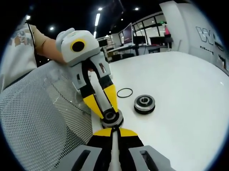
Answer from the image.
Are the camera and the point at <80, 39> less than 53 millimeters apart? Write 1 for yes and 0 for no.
0
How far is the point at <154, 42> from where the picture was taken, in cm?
The depth is 215.3 centimeters.
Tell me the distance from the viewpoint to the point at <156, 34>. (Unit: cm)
Roughly 221.4 centimeters from the viewpoint.
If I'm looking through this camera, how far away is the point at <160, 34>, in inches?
Maybe 80.7 inches.
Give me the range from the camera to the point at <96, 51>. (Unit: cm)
The point at <96, 51> sits about 13.3 centimeters away.
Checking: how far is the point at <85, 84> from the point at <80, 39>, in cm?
8.4 centimeters
